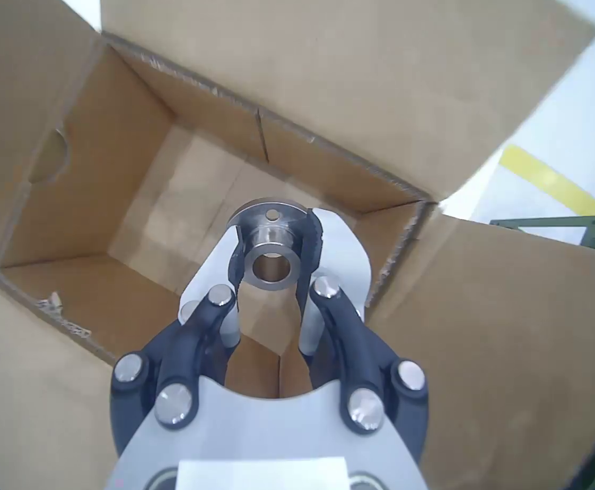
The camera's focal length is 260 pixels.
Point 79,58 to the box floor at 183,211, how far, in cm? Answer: 19.3 cm.
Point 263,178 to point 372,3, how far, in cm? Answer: 23.4 cm.
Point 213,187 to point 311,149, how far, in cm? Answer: 18.6 cm.
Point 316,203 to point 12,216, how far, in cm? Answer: 31.4 cm.
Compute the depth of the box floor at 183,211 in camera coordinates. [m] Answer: 0.336 m.
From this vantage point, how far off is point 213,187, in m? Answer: 0.340 m.
